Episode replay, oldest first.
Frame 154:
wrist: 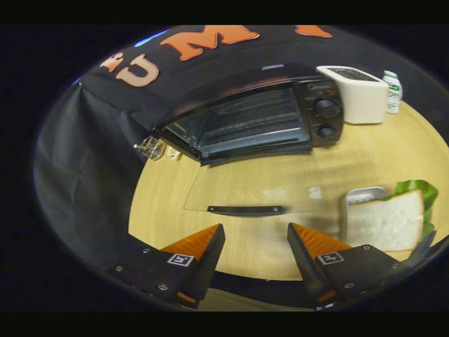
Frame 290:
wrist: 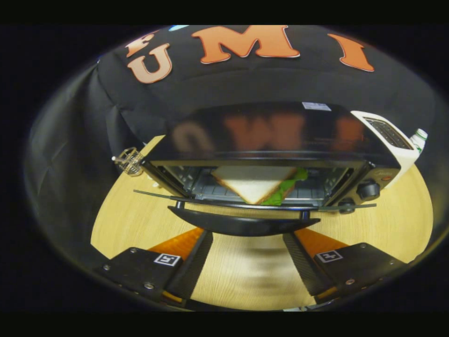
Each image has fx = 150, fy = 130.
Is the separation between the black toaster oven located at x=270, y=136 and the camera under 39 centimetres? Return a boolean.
True
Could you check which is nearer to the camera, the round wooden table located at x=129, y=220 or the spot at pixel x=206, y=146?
The spot at pixel x=206, y=146
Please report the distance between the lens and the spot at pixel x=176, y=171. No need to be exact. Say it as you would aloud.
Thirty centimetres
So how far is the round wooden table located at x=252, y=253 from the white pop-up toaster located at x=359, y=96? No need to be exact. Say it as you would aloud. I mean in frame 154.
Forty-three centimetres
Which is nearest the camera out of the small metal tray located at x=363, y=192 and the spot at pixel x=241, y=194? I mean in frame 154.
The small metal tray located at x=363, y=192
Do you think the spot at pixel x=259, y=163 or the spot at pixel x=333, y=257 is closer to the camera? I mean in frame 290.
The spot at pixel x=333, y=257
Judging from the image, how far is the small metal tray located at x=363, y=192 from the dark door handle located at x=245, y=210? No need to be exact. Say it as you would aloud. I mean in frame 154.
Twenty-two centimetres
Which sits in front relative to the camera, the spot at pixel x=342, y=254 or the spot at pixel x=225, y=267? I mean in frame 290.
The spot at pixel x=342, y=254
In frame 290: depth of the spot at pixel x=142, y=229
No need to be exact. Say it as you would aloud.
Thirty-eight centimetres
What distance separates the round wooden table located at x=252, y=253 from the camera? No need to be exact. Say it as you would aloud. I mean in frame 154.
Twenty-seven centimetres
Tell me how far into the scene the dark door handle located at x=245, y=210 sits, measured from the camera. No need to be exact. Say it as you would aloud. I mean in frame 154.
Twenty-seven centimetres
